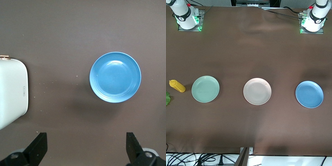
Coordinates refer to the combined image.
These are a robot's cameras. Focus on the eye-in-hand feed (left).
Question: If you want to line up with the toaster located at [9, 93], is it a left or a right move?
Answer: left

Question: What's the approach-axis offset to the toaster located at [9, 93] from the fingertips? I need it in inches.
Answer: 10.2

